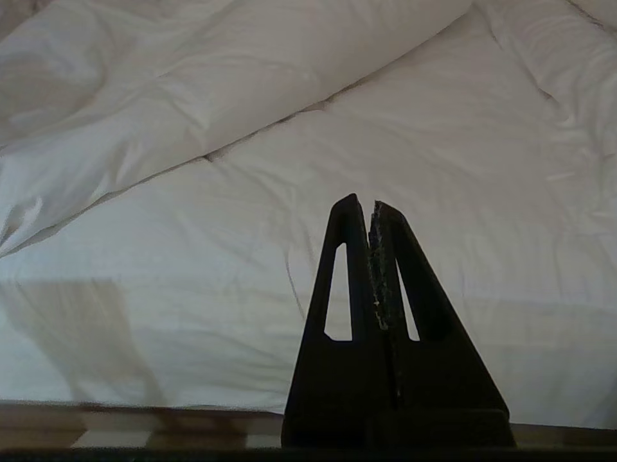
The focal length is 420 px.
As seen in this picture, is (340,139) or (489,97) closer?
(340,139)

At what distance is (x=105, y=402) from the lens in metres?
0.480

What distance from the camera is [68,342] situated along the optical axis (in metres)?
0.463

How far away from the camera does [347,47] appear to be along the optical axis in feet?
1.952

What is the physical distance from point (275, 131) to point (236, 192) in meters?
0.130

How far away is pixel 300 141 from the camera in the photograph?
0.543m

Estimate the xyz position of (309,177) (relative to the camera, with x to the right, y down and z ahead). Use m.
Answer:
(0.001, -0.063, 0.487)

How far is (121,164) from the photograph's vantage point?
0.464 metres

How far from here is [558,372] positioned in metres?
0.395

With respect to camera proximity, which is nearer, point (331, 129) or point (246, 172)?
point (246, 172)

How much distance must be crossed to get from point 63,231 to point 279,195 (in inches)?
9.02

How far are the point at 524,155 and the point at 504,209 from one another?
0.345 feet

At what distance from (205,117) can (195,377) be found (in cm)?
29.9

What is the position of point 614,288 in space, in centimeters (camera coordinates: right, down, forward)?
(30.1, 5.7, 38.6)

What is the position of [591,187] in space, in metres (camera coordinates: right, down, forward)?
(0.311, -0.048, 0.434)

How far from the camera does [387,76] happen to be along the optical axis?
67.8 cm

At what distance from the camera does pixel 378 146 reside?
1.729 feet

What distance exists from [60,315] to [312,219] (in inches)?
11.20

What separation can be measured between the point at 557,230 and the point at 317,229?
247mm

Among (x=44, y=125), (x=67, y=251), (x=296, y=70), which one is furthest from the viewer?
(x=296, y=70)

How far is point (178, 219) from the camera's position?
453 mm

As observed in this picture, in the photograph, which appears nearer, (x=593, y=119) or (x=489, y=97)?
(x=593, y=119)

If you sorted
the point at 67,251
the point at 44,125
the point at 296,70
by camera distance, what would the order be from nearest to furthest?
the point at 67,251 → the point at 44,125 → the point at 296,70
